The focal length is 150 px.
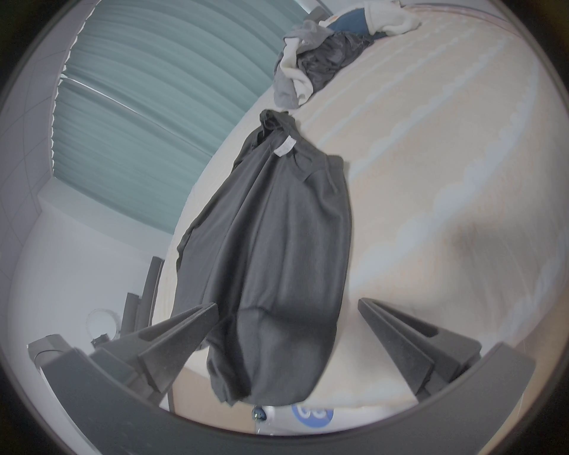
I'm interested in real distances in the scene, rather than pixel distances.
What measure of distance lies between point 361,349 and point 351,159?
14.8 centimetres

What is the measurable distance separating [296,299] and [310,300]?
12 millimetres

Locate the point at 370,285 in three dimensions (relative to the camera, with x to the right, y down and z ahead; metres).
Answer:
(0.053, 0.035, 0.082)

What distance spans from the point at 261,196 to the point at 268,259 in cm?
9.9

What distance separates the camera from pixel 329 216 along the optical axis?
0.388 feet

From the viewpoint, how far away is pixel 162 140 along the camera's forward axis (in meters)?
1.228

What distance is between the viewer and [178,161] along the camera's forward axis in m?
1.466

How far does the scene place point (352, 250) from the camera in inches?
3.92

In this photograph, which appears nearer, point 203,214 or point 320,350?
point 320,350

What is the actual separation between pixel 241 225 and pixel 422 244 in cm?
19.4

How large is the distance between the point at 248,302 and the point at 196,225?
15.58 inches

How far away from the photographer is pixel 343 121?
0.156 metres

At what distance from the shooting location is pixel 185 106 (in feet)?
3.474

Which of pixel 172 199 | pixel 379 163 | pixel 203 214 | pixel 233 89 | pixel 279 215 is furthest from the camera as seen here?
pixel 172 199

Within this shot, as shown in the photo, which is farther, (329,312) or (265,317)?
(265,317)

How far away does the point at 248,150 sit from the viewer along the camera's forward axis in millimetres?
315

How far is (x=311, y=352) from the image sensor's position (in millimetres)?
81

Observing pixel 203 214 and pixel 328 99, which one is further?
pixel 203 214

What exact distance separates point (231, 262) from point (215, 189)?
1.265 feet

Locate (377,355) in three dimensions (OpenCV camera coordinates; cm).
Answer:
(5.3, 7.2, 6.3)

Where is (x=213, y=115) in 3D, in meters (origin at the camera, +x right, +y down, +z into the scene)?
(-0.687, -1.089, 1.203)

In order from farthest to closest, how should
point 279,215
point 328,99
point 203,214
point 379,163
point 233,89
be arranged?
point 233,89
point 203,214
point 328,99
point 279,215
point 379,163

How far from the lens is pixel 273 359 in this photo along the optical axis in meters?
0.096
